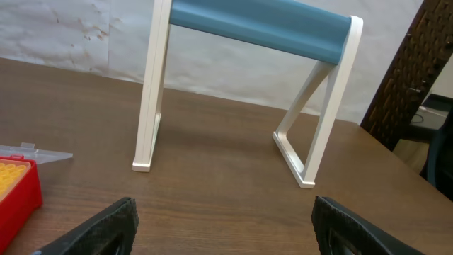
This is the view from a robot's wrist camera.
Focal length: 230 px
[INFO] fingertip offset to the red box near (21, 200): 205 millimetres to the left, 98 millimetres down, 91 millimetres forward.
